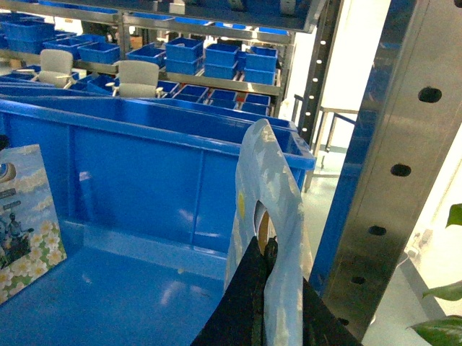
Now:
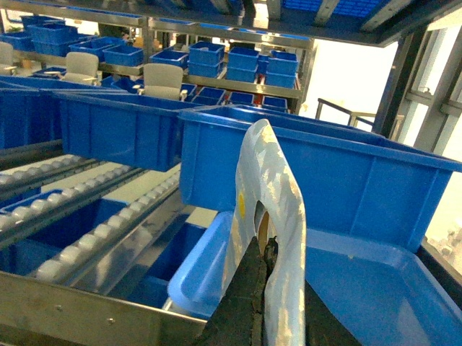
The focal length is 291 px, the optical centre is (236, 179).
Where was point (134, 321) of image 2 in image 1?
out of view
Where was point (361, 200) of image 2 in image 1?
[187, 206]
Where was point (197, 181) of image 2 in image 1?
hidden
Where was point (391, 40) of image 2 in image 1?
[313, 24]
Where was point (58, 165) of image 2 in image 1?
out of view
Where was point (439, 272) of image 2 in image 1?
hidden
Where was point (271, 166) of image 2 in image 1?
moved
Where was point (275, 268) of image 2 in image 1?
on the gripper
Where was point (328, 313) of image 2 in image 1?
on the gripper
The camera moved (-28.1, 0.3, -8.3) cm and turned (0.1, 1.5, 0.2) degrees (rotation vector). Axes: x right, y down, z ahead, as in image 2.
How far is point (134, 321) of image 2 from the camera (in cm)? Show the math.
In image 1: out of view, so can't triangulate
Depth: about 28.1 cm
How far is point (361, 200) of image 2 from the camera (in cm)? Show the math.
In image 1: (187, 206)
Lens distortion: small
Without the rotation = (187, 206) rotated by (-0.1, -1.5, -0.2) degrees = (179, 207)
Parallax in x = 179 - 361 = -182 px
Pixels from centre = 179 - 236 = -57 px
Depth = (focal length * move right - pixels from centre * move ahead) / parallax = (291 * (-28.1) - (-57) * (-8.3)) / (-182) = (-8177.1 - 473.1) / (-182) = -8650.2 / (-182) = 47.5 cm
